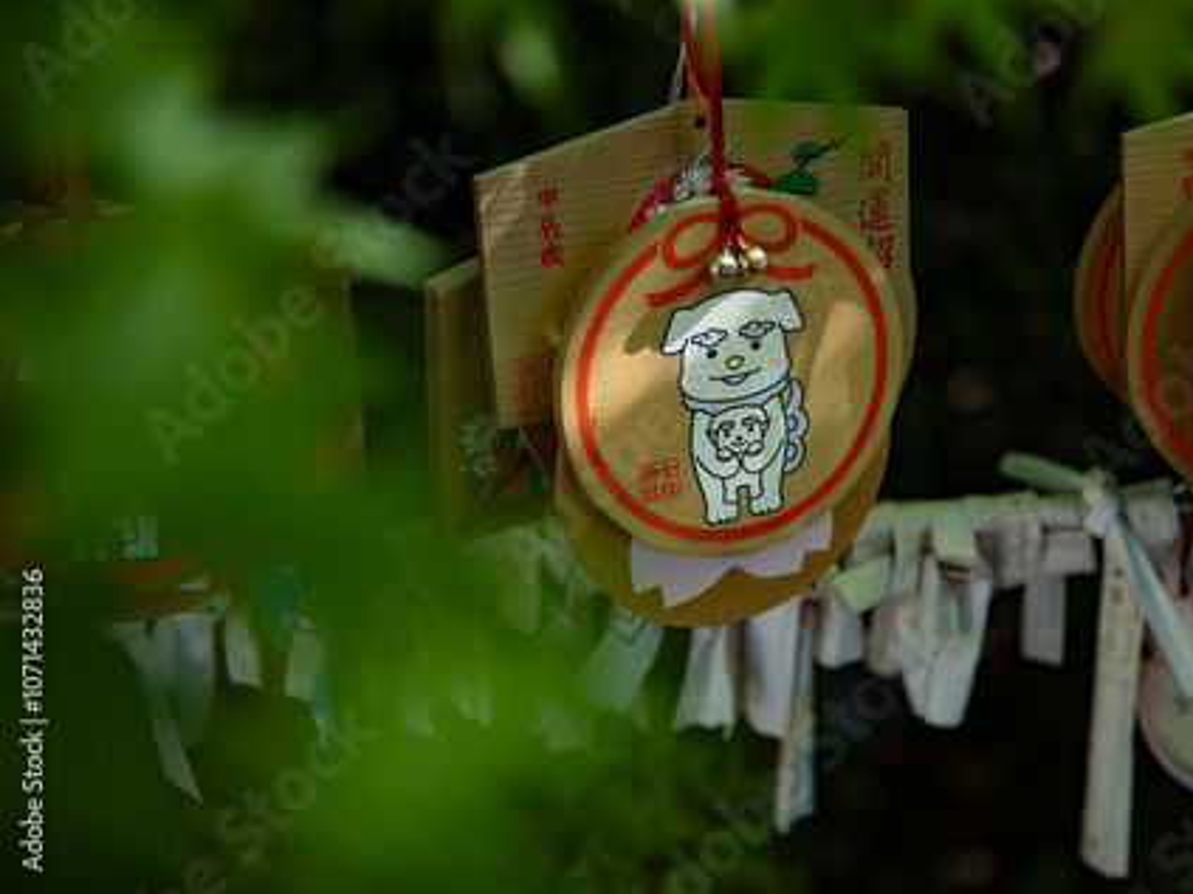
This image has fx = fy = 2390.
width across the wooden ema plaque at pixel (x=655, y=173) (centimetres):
10.2
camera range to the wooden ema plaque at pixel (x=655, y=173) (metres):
0.554
